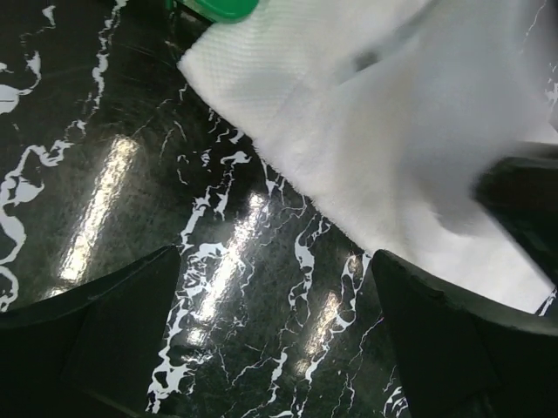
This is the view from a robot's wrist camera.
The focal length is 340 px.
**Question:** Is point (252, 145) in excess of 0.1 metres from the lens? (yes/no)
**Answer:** yes

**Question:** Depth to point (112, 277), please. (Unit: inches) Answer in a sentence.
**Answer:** Measured from the camera, point (112, 277) is 4.3 inches away.

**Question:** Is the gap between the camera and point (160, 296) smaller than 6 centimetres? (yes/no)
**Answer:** no

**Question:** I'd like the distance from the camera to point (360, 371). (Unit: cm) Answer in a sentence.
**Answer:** The camera is separated from point (360, 371) by 34.0 centimetres.

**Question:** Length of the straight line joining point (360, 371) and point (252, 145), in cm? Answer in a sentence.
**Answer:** As the crow flies, point (360, 371) to point (252, 145) is 24.7 centimetres.

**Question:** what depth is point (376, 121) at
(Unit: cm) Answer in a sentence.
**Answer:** Point (376, 121) sits 27.8 centimetres from the camera.

